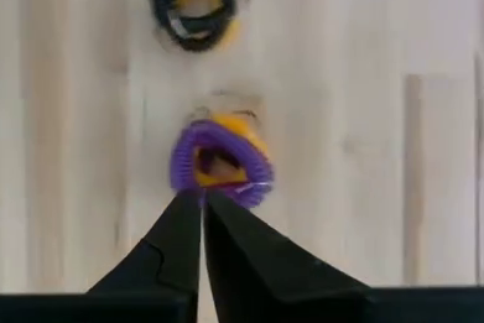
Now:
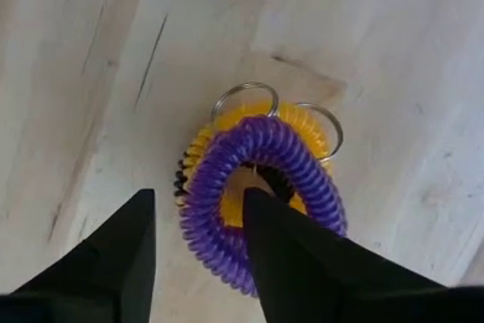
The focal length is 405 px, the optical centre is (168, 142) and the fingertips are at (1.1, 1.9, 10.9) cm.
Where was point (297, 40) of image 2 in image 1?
[223, 80]
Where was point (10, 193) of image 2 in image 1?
[86, 224]
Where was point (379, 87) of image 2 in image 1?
[285, 89]
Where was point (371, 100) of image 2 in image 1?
[284, 99]
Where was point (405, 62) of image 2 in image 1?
[294, 70]
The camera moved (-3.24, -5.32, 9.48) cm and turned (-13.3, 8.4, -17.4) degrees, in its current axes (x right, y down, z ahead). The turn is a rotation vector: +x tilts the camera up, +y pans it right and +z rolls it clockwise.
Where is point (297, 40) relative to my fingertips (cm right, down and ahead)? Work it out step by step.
In image 1: (223, 80)
Lens distortion: small
With the camera's turn undone = (223, 80) rotated by (13.3, -8.4, 17.4) degrees = (197, -7)
Disparity in x = 197 - 297 = -100 px
Pixels from centre = 197 - 168 = 29 px
Depth = (focal length * move right - pixels from centre * move ahead) / disparity = (405 * (-3.24) - 29 * 9.48) / (-100) = (-1312.2 - 274.92) / (-100) = -1587.12 / (-100) = 15.9 cm
Right of the camera = (x - centre x) * depth / focal length = (297 - 168) * 15.9 / 405 = 5.1 cm
Down from the camera = (y - centre y) * depth / focal length = (40 - 142) * 15.9 / 405 = -4.0 cm
From the fingertips = (right, down, depth) - fingertips = (5.1, -4.0, 15.9) - (1.1, 1.9, 10.9) = (4.0, -5.9, 5.0) cm
Would closing now pinch that exact spot? no
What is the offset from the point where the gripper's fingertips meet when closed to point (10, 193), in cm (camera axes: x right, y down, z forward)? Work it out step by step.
In image 1: (86, 224)
Lens distortion: small
With the camera's turn undone = (86, 224) rotated by (13.3, -8.4, 17.4) degrees = (17, 93)
Disparity in y = 93 - 193 = -100 px
Pixels from centre = 93 - 142 = -49 px
Depth = (focal length * move down - pixels from centre * move ahead) / disparity = (405 * (-5.32) - (-49) * 9.48) / (-100) = (-2154.6 - (-464.52)) / (-100) = -1690.08 / (-100) = 16.9 cm
Right of the camera = (x - centre x) * depth / focal length = (10 - 168) * 16.9 / 405 = -6.6 cm
Down from the camera = (y - centre y) * depth / focal length = (193 - 142) * 16.9 / 405 = 2.1 cm
From the fingertips = (right, down, depth) - fingertips = (-6.6, 2.1, 16.9) - (1.1, 1.9, 10.9) = (-7.7, 0.2, 6.0) cm
Would closing now pinch that exact spot? no
